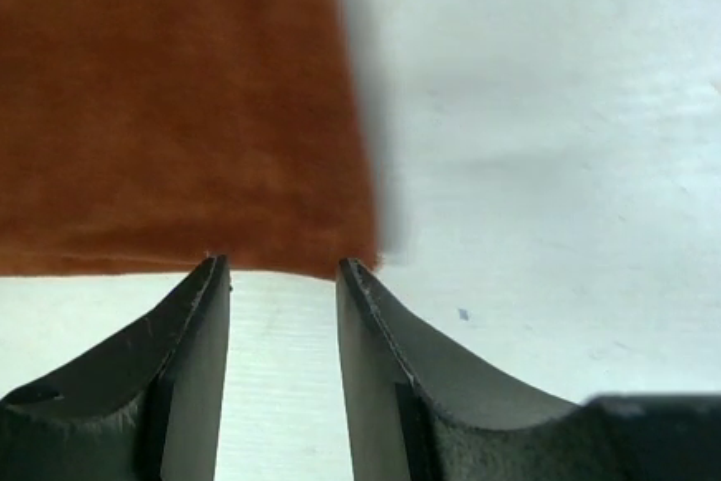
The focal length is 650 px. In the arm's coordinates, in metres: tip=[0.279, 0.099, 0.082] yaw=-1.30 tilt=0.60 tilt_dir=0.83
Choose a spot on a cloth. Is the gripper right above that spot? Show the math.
Cloth: pixel (43, 53)
Going straight down, the gripper lands at: (357, 177)
Error right in the picture ~ -0.110 m
Error up in the picture ~ 0.035 m
Picture right, in the arm's axes = (cos(yaw), sin(yaw)) = (cos(-1.30), sin(-1.30)) = (0.267, -0.964)
Picture up, in the arm's axes = (-sin(yaw), cos(yaw)) = (0.964, 0.267)
Move = error right * picture right + error up * picture up = -0.110 * (0.267, -0.964) + 0.035 * (0.964, 0.267) = (0.004, 0.115) m
New position = tip + move = (0.279, 0.099) + (0.004, 0.115) = (0.283, 0.214) m
Distance to move = sqrt(0.004**2 + 0.115**2) = 0.115 m
Lined up (within 0.02 m)? 0.115 >= 0.02, so no
